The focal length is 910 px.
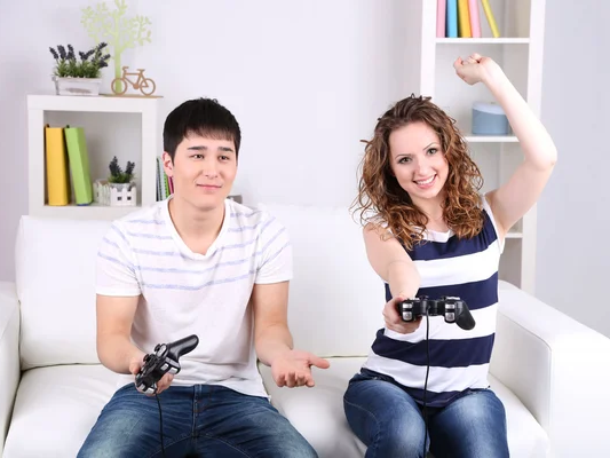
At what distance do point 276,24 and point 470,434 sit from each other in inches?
83.4

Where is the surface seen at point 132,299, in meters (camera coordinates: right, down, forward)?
(-0.38, 0.15, 1.99)

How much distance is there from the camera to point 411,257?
1974 mm

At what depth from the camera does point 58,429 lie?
79.2 inches

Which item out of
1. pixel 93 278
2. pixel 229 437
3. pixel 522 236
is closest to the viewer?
pixel 229 437

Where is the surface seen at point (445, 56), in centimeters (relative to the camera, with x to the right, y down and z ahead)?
(53, -65, 345)

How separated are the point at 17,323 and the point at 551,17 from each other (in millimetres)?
2297

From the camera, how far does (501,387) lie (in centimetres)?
226

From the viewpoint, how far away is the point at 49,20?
11.2 ft

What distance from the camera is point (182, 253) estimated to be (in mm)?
2012

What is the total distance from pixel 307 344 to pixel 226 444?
0.64 m

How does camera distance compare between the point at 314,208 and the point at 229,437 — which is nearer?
the point at 229,437

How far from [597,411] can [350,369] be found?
0.63 meters

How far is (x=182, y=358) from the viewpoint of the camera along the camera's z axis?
2024mm

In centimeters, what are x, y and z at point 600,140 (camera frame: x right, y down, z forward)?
(115, -35, 354)

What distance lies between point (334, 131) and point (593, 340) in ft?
5.59

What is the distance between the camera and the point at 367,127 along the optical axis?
359 centimetres

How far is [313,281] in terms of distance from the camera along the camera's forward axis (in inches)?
96.5

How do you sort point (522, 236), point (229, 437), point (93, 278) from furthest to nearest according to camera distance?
1. point (522, 236)
2. point (93, 278)
3. point (229, 437)

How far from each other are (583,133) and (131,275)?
2.19 metres

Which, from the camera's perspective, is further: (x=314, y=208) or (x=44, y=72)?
(x=44, y=72)

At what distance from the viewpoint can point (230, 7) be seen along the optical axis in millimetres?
3487

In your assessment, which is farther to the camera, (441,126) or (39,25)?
(39,25)
